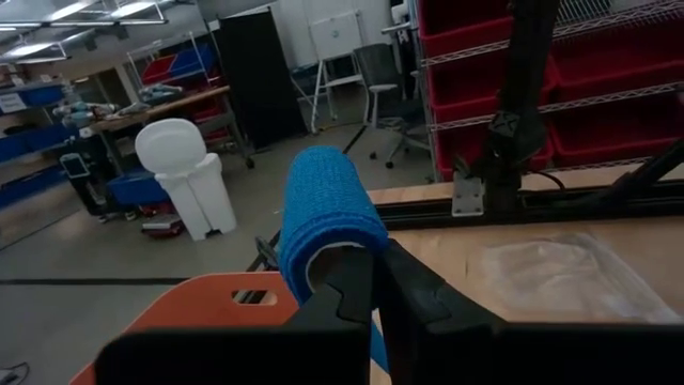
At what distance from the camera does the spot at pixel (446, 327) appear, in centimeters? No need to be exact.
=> 5 centimeters
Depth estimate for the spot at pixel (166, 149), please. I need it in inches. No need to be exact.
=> 86 inches
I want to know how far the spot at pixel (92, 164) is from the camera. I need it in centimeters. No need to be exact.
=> 310 centimeters
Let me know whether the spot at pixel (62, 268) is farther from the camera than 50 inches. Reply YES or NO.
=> YES
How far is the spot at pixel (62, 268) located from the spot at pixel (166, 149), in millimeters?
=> 1475 millimeters
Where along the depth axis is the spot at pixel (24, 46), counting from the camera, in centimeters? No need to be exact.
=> 431 centimeters
